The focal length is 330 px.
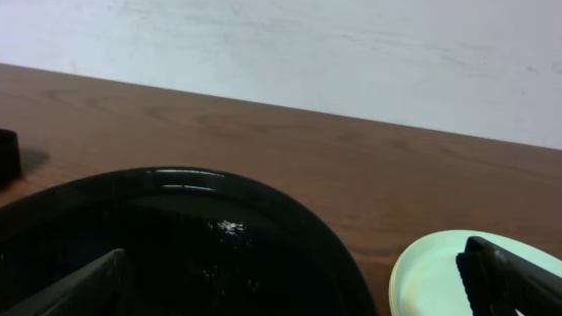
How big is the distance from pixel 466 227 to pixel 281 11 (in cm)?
41.8

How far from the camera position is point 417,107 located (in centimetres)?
58.5

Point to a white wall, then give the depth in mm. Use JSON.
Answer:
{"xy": [291, 37], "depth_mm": 557}

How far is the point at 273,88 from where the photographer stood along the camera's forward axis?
1.998 ft

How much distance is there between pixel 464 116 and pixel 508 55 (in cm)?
11.6

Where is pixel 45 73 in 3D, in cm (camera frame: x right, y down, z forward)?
(-47.4, -17.1, 66.8)

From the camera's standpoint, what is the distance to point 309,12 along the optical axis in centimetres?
53.3

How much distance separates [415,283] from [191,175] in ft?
0.837

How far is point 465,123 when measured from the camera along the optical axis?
22.99 inches

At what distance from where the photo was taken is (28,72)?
665 mm

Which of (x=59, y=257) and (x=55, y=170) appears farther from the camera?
(x=55, y=170)

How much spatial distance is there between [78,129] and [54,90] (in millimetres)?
176

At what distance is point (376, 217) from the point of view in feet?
1.245

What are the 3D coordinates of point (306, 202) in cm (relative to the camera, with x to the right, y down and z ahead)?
(3.0, 5.3, 39.0)

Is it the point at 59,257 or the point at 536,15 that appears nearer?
the point at 59,257

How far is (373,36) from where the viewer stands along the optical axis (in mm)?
537

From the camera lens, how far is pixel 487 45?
516 millimetres

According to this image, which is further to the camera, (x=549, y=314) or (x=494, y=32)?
(x=494, y=32)
